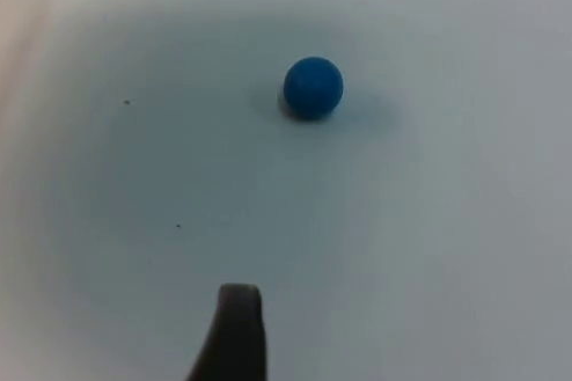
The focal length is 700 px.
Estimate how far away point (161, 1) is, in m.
0.618
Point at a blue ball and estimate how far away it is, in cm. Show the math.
Pixel: (313, 86)
Edge pixels: (302, 120), (323, 58)
Size in the image = sqrt((323 - 302)^2 + (120 - 58)^2) = 65 px
Physical size: about 4.9 cm
Distance from the camera = focal length * physical size / size in the image = 700 * 4.9 / 65 = 52.8 cm
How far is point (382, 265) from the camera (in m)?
0.442
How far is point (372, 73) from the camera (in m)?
0.554
